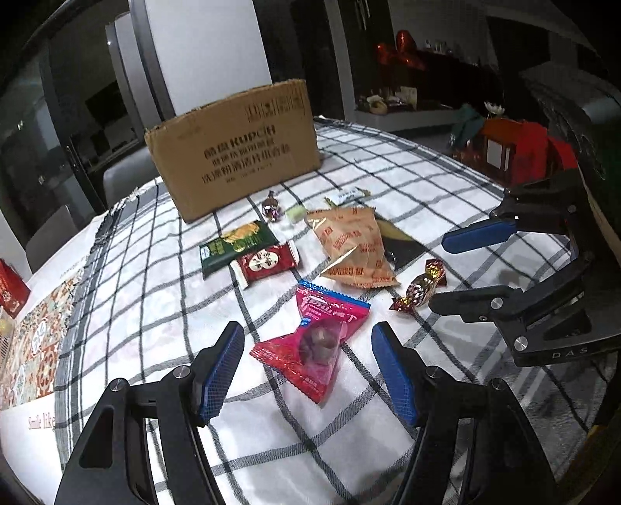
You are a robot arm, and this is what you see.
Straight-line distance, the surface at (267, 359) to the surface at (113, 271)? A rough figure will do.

About 32 centimeters.

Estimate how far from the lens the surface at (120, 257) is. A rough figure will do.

About 31 centimeters.

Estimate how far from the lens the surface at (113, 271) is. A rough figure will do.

About 29 centimeters.

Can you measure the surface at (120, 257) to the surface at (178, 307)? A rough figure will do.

About 22 centimeters.

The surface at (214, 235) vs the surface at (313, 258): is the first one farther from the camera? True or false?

True.

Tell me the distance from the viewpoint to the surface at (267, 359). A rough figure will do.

About 14 centimeters.

